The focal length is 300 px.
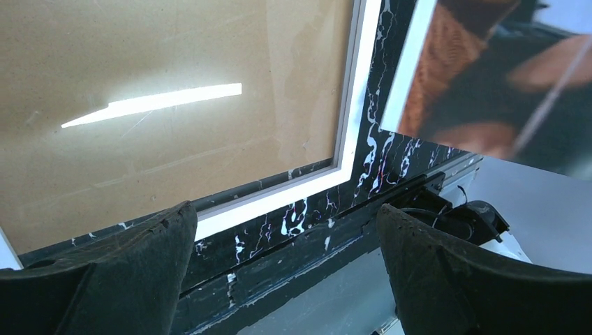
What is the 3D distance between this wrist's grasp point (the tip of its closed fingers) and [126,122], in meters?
0.139

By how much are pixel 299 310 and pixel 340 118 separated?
337mm

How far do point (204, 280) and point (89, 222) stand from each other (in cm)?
14.9

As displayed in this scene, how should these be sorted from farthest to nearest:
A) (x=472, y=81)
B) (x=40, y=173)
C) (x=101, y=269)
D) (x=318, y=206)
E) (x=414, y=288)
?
(x=318, y=206)
(x=472, y=81)
(x=40, y=173)
(x=414, y=288)
(x=101, y=269)

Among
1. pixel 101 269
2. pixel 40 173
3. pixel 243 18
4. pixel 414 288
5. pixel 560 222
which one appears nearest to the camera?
pixel 101 269

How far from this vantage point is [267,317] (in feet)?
1.476

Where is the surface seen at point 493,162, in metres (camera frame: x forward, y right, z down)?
(0.732, 0.496, -0.020)

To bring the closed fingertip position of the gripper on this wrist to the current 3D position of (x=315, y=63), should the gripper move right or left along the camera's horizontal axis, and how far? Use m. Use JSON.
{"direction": "right", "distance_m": 0.027}

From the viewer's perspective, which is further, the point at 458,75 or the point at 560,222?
the point at 560,222

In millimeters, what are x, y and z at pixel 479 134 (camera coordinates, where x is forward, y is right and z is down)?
(292, 185, -35)

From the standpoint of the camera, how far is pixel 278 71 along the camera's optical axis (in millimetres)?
270

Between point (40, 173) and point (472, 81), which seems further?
point (472, 81)

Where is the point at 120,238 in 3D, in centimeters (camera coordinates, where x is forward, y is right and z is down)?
(9.5, -5.4, 2.2)

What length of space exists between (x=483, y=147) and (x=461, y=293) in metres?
0.267

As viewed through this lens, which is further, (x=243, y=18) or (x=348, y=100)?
(x=348, y=100)

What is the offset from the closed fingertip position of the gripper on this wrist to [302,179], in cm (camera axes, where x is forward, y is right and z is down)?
(19.7, 1.6, -0.7)

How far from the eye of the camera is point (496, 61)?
27.8cm

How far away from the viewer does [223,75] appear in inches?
9.43

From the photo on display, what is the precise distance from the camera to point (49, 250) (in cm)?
21.7

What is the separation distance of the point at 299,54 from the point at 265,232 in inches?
8.02

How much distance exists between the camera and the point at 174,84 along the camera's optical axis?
0.220 m

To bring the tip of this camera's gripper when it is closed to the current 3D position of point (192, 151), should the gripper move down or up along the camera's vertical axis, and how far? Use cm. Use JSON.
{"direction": "up", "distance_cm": 3.3}

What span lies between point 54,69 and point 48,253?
0.438 feet

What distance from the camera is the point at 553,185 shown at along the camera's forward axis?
0.644 metres

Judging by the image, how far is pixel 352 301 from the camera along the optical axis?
0.631 metres

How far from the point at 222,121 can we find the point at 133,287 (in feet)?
0.606

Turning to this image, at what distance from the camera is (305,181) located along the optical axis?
0.339m
